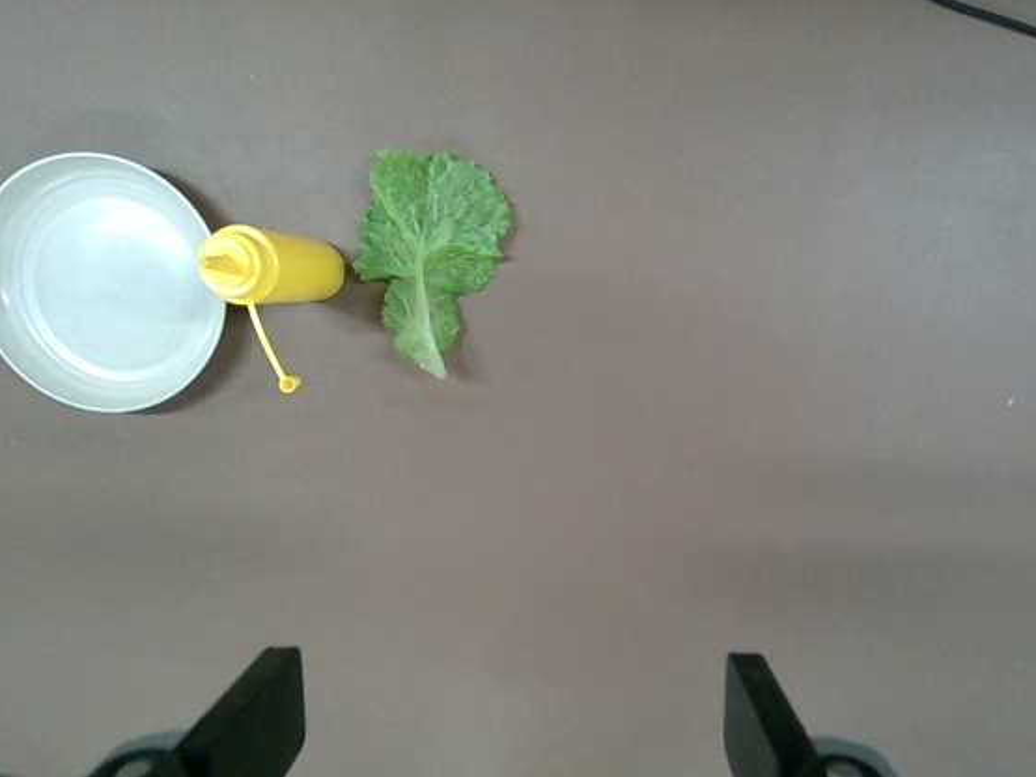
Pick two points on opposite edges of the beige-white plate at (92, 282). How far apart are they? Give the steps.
True size ≈ 19.9 cm
Edge pixels: (66, 154), (123, 412)
Apparent size = √((123 - 66)² + (412 - 154)²) = 264 px
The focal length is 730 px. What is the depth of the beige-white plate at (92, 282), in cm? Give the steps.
Distance from the camera = focal length · true size / apparent size = 730 · 19.9 / 264 = 55.0 cm
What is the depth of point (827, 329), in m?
0.573
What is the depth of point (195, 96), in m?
0.553
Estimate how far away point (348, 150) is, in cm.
55.8
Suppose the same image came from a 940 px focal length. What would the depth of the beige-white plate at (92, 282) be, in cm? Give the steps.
Distance from the camera = focal length · true size / apparent size = 940 · 19.9 / 264 = 70.9 cm
